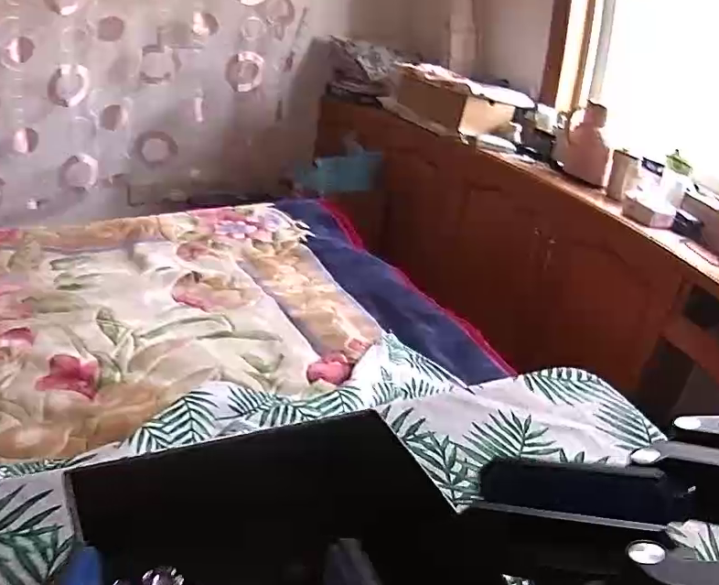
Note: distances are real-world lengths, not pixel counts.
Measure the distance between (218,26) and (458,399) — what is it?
5.974ft

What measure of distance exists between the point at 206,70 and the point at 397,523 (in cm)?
191.9

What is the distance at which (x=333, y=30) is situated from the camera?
2053 mm

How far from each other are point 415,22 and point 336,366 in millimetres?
1743

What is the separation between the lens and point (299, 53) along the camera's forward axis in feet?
6.61

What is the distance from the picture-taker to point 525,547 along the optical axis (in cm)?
11.5

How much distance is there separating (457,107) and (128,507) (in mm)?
1658

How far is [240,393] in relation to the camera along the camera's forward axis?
69.8 cm

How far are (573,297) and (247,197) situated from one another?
1.24m

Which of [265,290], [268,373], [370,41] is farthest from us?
[370,41]

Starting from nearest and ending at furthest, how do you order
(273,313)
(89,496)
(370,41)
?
(89,496) → (273,313) → (370,41)

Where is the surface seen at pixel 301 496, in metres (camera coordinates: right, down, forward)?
(-0.022, 0.081, 0.213)

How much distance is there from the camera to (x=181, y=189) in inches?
77.77

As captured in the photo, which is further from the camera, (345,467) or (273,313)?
(273,313)

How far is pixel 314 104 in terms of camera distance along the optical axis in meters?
2.15

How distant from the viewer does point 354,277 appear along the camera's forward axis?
1173 mm

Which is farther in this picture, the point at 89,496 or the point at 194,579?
the point at 194,579

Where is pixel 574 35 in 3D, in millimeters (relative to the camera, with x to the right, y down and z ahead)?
(791, -914, 1733)

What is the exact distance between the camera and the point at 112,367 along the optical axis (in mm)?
733

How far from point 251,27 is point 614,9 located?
4.209 feet

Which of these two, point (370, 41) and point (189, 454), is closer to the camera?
point (189, 454)

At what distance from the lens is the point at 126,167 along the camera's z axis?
72.28 inches

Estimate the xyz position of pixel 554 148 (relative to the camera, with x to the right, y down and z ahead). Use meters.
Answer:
(0.637, -0.473, 1.696)
